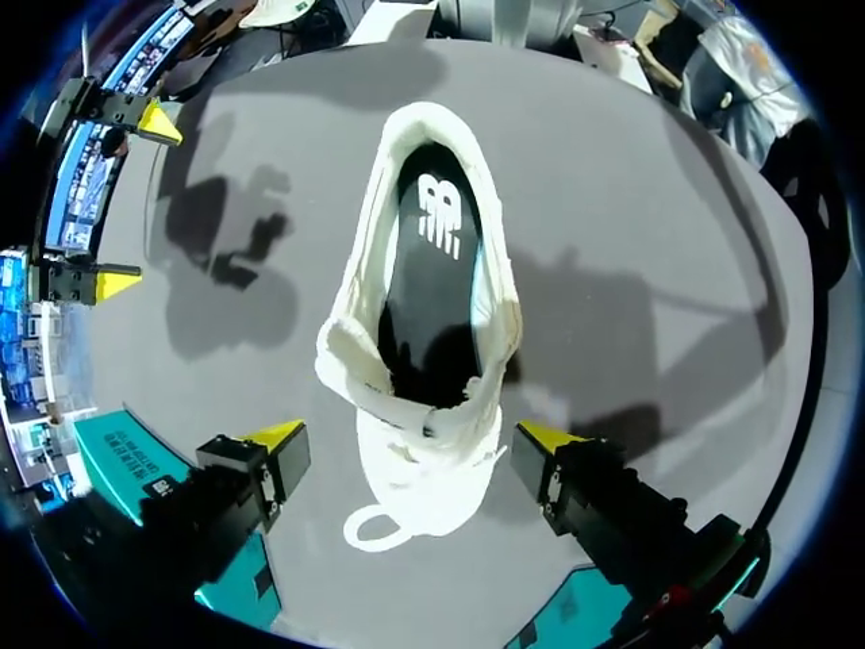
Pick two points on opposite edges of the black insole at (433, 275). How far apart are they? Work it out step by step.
Actual size ≈ 5.6 cm
Endpoints: (393, 275), (472, 276)
Size in the image = sqrt((472 - 393)^2 + (276 - 275)^2) = 79 px
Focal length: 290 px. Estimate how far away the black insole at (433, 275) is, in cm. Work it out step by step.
Distance from the camera = focal length * actual size / size in the image = 290 * 5.6 / 79 = 20.6 cm
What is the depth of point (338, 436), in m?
0.240
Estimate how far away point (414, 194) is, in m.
0.179
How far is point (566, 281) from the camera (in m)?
0.214
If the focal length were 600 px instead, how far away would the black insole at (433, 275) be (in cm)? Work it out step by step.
Distance from the camera = focal length * actual size / size in the image = 600 * 5.6 / 79 = 42.5 cm
